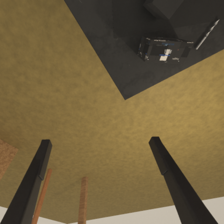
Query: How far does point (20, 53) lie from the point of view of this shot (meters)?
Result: 0.856 meters
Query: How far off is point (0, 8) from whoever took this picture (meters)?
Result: 0.692 meters
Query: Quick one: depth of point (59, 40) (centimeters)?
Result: 84.6 centimeters
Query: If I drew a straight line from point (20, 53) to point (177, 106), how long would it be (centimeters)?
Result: 152.0 centimeters
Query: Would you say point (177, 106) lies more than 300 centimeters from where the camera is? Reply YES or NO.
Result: NO
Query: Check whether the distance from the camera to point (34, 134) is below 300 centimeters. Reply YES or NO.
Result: YES
